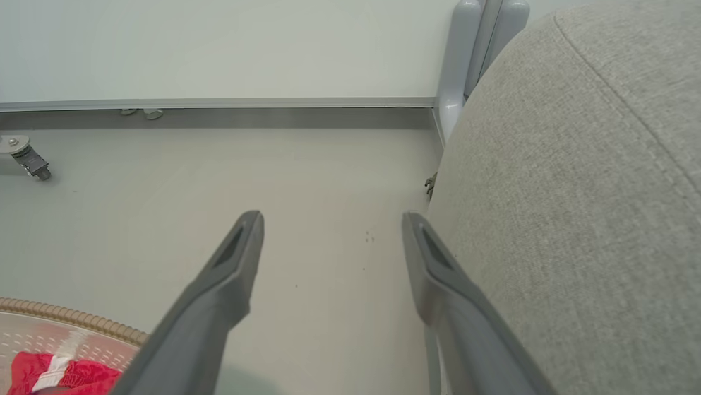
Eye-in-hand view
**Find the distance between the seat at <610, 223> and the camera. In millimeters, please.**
136 mm

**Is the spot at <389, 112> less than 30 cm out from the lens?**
no

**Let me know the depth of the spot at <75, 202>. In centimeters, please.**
54.0 cm

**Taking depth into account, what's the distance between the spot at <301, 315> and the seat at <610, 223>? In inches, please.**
13.8 in

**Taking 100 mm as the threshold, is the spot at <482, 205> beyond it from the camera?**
yes

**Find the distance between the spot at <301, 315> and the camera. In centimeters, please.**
42.1 cm

